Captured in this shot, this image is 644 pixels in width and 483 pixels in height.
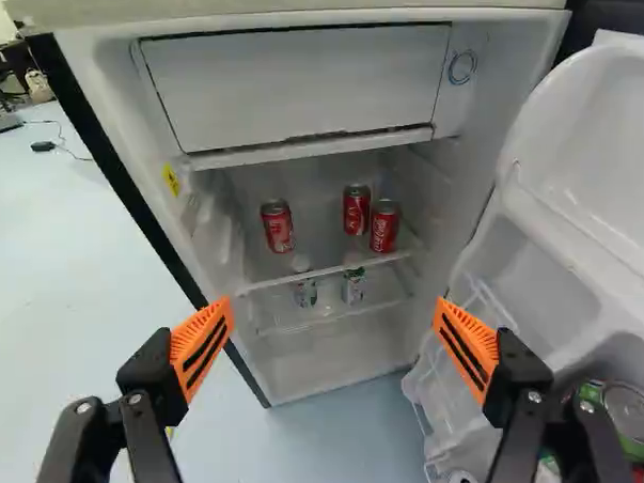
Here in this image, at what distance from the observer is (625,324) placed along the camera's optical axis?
16.5 cm

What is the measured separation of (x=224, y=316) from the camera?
6.61 inches

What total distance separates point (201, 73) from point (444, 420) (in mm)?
670

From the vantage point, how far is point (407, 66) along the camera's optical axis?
12.09 inches

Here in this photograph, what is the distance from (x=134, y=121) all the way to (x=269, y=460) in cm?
71.0

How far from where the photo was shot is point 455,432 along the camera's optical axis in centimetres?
42.7

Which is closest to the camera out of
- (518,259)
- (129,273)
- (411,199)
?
(518,259)

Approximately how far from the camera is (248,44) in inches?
10.08

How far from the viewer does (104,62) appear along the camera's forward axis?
20.0 cm

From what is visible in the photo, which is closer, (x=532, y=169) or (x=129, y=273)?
(x=532, y=169)

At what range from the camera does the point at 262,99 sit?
0.961 feet

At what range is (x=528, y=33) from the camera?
256 mm

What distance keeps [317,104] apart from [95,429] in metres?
0.330

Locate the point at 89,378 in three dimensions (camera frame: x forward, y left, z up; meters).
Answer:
(0.749, 0.686, -0.406)

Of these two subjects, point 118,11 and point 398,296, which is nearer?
point 118,11

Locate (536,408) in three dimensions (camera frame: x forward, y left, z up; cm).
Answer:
(9.2, -8.6, -6.7)

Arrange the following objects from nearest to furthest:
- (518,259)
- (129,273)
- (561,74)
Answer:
(561,74) < (518,259) < (129,273)

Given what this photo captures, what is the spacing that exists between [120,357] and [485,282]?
3.331 feet

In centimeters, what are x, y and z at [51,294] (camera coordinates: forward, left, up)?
(100.7, 105.3, -20.7)

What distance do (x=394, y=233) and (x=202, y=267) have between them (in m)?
0.345

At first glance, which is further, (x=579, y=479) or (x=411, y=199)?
(x=411, y=199)

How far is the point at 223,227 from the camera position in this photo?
1.584ft

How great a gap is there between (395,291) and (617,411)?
1.640ft
